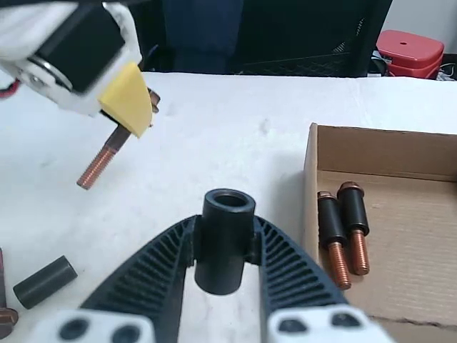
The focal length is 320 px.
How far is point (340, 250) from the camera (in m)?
0.241
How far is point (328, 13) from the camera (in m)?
0.645
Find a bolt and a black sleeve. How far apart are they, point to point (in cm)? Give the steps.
Bolt: pixel (108, 161), depth ≈ 20.0 cm
Black sleeve: pixel (223, 236), depth ≈ 12.3 cm
Difference across the image ≈ 8.0 cm
Depth difference = 20.0 − 12.3 = 7.7 cm
Straight-line distance = √(difference across the image² + depth difference²) = √(8.0² + 7.7²) = 11.1 cm
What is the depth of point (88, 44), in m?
0.133
